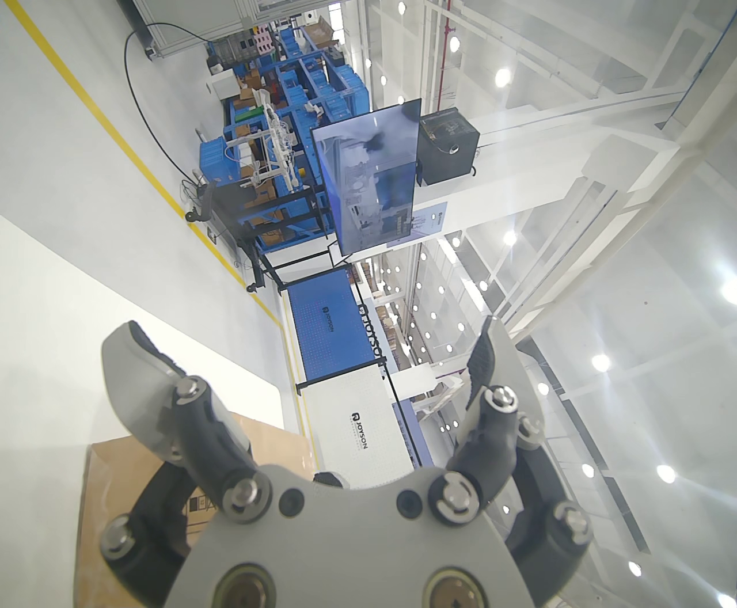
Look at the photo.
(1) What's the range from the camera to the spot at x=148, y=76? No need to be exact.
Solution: 6 ft.
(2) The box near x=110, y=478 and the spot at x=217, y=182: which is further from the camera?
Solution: The spot at x=217, y=182.
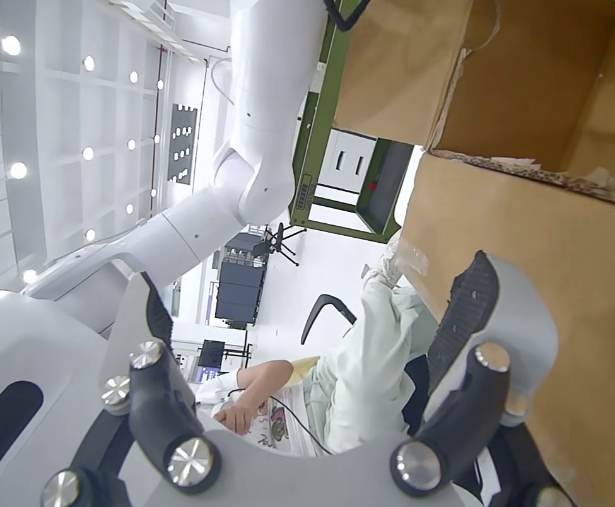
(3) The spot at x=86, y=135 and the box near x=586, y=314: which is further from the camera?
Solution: The spot at x=86, y=135.
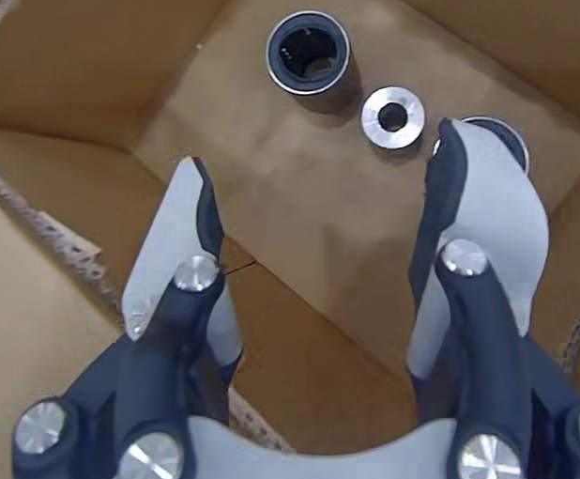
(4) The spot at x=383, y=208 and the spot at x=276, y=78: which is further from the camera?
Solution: The spot at x=383, y=208.
